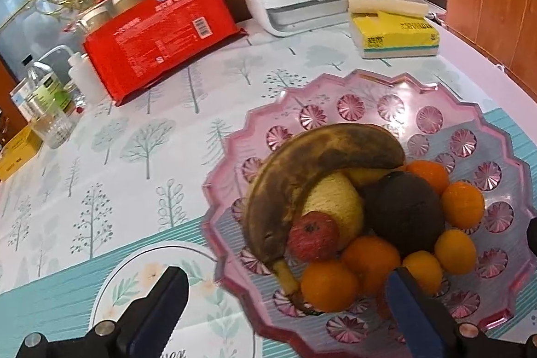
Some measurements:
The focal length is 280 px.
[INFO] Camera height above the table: 24.0 cm.
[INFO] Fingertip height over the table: 11.4 cm.
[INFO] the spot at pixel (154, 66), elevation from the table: 4.1 cm.
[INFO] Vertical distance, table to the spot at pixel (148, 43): 8.4 cm.
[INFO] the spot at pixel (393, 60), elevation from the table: 0.0 cm.
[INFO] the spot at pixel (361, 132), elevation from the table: 10.2 cm.
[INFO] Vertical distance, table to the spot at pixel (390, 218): 6.3 cm.
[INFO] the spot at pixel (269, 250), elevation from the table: 7.7 cm.
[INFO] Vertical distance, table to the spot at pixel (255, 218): 9.2 cm.
